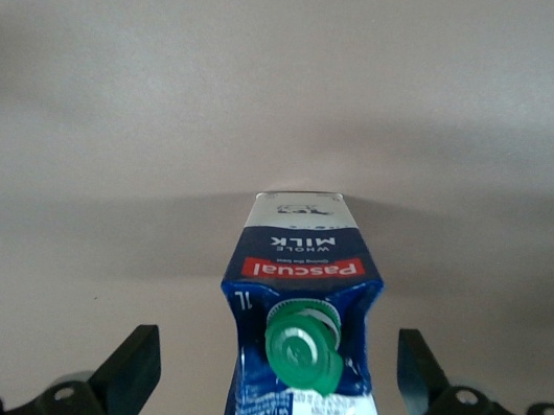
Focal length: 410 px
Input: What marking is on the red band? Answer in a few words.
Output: White lettering reading "Pascual"
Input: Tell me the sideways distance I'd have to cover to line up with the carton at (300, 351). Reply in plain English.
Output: 0.9 cm right.
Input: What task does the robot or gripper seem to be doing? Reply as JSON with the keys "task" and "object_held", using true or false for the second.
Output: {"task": "approaching a carton, perhaps to grasp it", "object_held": false}
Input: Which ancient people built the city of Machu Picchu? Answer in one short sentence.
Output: The Inca built Machu Picchu.
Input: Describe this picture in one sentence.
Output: A blue and white carton with a green cap appears upside down in the view, between two black gripper fingers, against a plain pale surface.
